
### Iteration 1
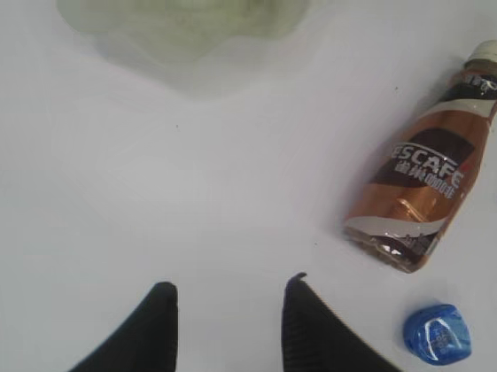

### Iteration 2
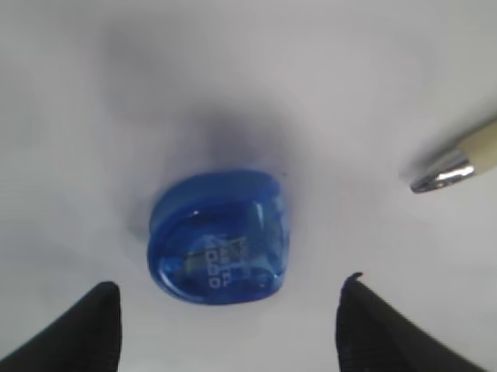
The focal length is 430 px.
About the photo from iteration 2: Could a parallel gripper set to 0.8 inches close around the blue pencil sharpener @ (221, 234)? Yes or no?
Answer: no
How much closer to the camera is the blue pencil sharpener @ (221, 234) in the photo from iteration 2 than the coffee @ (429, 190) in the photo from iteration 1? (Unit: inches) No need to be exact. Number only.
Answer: 6
